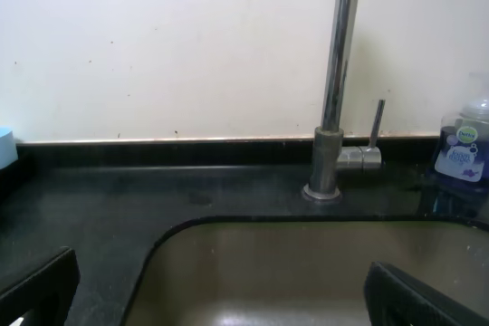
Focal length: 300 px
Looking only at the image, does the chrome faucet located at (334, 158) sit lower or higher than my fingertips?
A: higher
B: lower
A

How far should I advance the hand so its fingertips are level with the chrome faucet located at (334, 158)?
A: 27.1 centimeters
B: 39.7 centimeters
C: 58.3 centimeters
A

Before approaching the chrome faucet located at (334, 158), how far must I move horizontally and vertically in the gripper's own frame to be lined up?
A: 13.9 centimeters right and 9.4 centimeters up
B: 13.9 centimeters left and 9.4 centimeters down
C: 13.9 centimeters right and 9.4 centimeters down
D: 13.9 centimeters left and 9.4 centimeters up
C

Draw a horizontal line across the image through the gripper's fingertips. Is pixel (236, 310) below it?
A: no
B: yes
B

